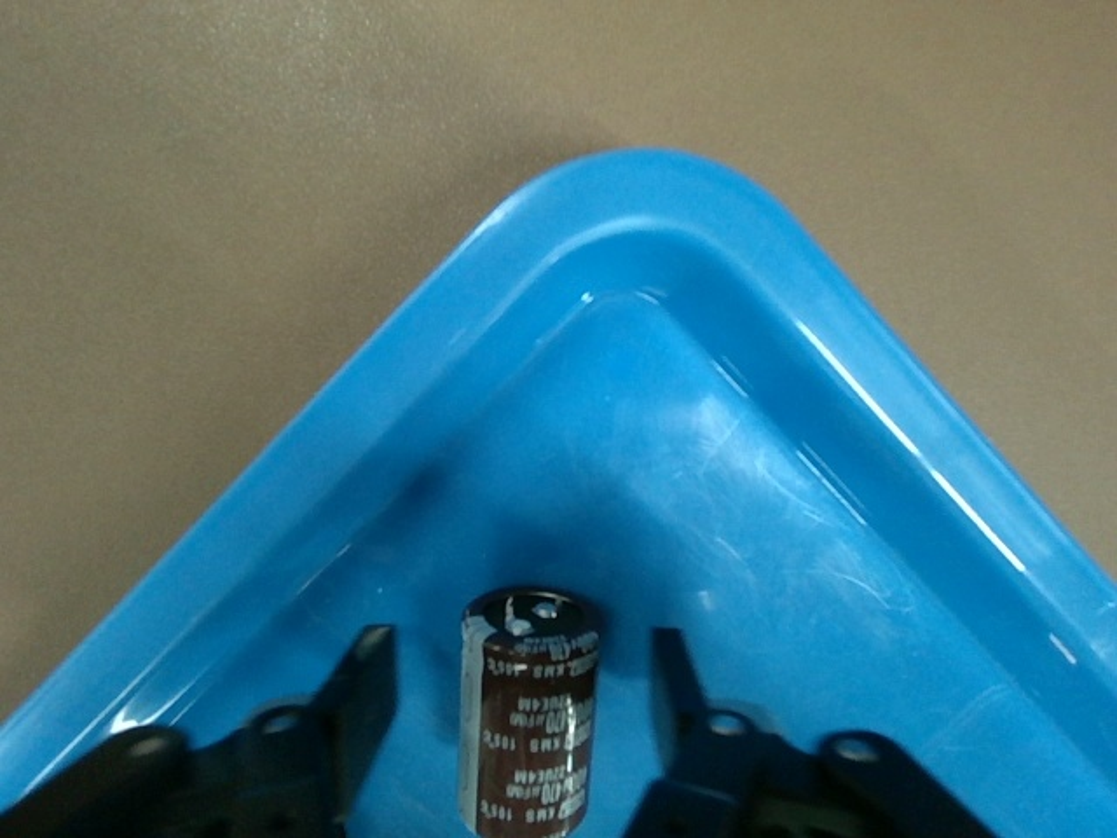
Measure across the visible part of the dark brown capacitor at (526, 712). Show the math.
Physical span ≈ 2.7 cm
Endpoints: (460, 711), (593, 714)
Span in the image = sqrt((593 - 460)^2 + (714 - 711)^2) = 133 px
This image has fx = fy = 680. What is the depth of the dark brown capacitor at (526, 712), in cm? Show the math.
Depth = focal length * physical span / span in the image = 680 * 2.7 / 133 = 13.8 cm
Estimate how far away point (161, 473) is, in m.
0.153
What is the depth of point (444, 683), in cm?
16.2
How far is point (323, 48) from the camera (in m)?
0.137
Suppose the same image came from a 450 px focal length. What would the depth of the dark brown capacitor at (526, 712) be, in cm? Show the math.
Depth = focal length * physical span / span in the image = 450 * 2.7 / 133 = 9.1 cm
